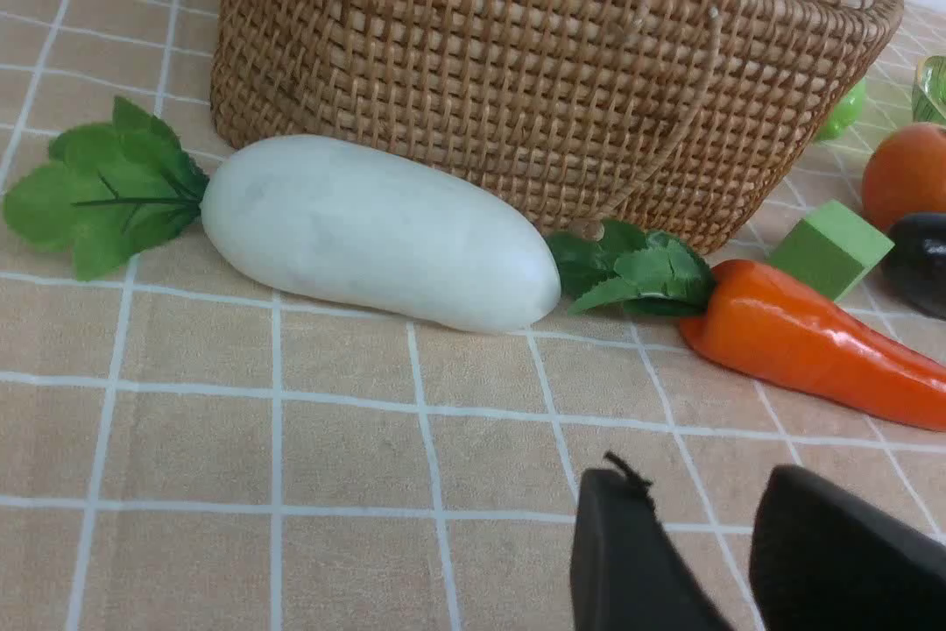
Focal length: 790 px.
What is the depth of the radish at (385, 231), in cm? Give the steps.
True size ≈ 5.5 cm
Edge pixels: (367, 306), (404, 158)
Size in the image = √((404 - 367)² + (306 - 158)²) = 153 px
Distance = focal length × true size / size in the image = 790 × 5.5 / 153 = 28.4 cm
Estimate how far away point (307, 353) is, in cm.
27.9
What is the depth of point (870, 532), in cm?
9.4
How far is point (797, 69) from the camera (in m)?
0.283
